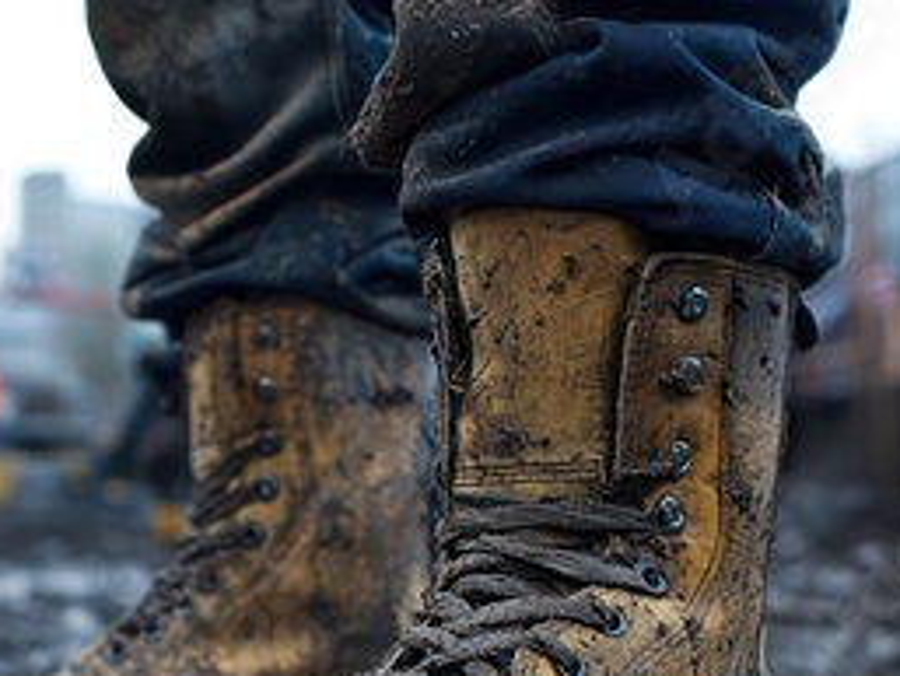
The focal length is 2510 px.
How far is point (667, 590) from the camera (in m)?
0.861
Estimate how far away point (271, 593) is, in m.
1.026
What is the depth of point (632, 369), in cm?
85.6
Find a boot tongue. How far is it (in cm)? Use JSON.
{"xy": [537, 352], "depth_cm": 86.2}
